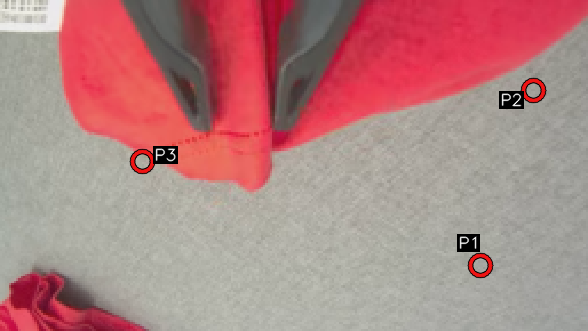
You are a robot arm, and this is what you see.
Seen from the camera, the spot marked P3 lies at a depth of 7.3 inches.
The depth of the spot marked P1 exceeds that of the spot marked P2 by 2.1 inches.
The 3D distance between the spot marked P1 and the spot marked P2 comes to 3.7 inches.
